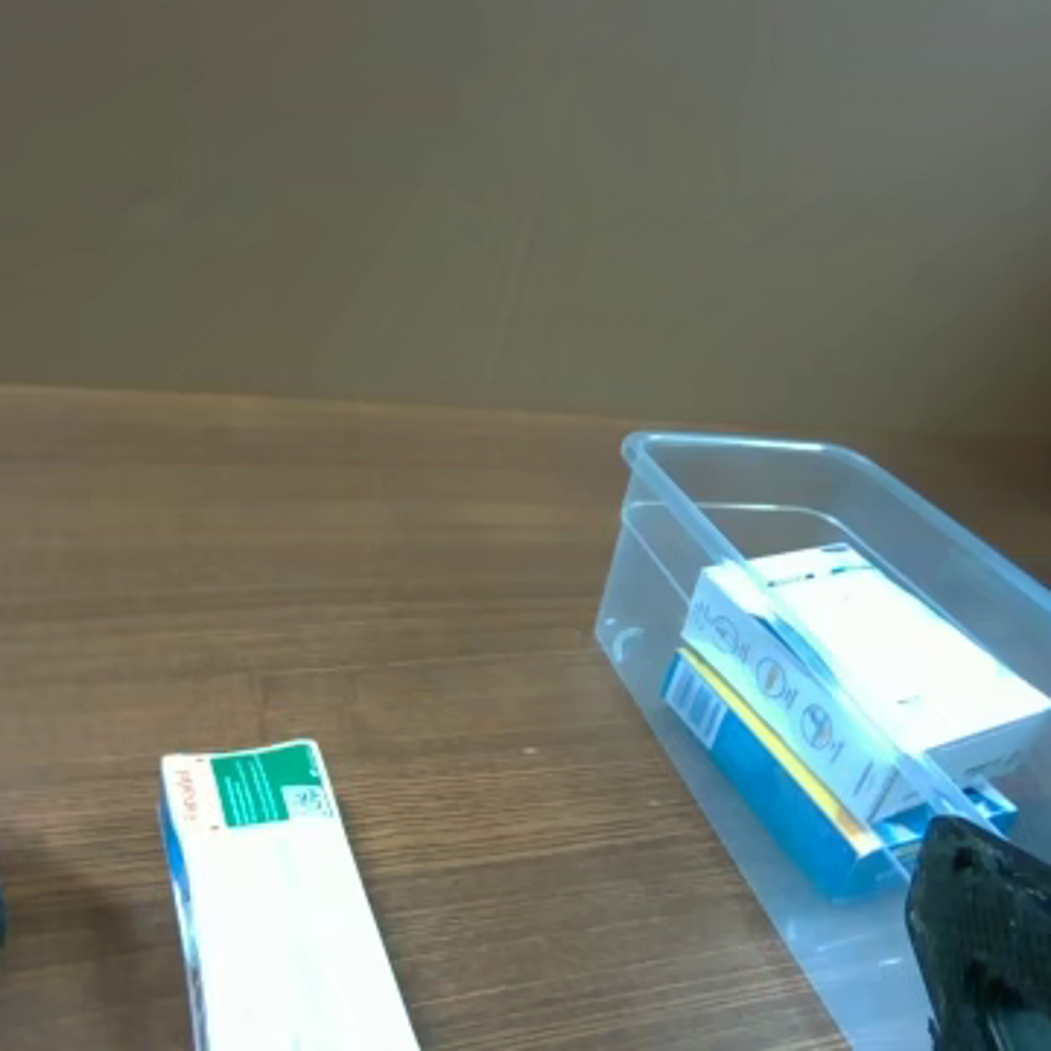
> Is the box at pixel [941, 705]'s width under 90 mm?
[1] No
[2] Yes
1
